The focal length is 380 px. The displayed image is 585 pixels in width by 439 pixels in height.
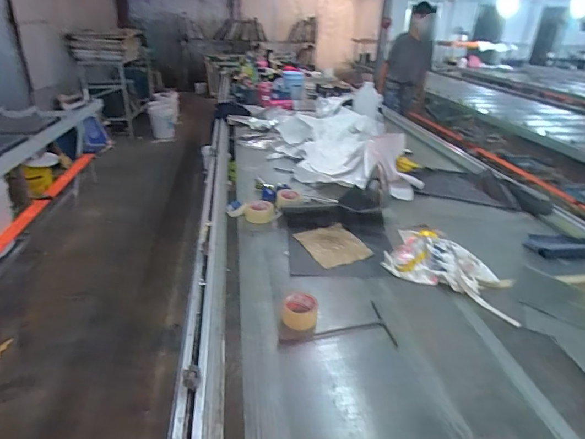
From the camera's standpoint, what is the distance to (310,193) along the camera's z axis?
164.8cm

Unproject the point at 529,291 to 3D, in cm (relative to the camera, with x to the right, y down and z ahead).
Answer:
(66.6, 20.2, 108.1)

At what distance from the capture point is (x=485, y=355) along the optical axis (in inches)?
33.63

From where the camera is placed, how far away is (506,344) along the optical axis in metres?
0.921

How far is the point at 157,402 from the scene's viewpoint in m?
1.511

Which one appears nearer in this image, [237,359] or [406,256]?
[406,256]

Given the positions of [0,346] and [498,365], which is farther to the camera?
[0,346]

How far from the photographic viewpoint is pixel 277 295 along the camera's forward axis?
1058 millimetres

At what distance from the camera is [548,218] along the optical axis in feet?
4.656

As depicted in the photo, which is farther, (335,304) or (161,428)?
(161,428)

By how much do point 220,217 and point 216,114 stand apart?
4.045 ft

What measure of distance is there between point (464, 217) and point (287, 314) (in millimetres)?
813

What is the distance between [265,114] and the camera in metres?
2.425

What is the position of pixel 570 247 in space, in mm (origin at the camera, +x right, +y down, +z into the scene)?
(908, 91, 1254)

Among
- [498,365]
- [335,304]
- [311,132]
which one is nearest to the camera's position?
[498,365]

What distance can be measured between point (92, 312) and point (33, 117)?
134.5 centimetres

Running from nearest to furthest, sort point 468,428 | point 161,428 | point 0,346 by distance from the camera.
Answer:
point 468,428
point 161,428
point 0,346

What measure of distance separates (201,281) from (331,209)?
54.0cm

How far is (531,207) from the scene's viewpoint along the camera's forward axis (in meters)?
1.484

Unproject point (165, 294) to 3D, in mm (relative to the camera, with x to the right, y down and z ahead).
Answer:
(-743, 436, 2245)

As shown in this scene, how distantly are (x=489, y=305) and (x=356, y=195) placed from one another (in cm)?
63.5

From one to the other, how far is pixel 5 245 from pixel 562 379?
7.268 feet

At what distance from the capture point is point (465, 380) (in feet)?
2.612
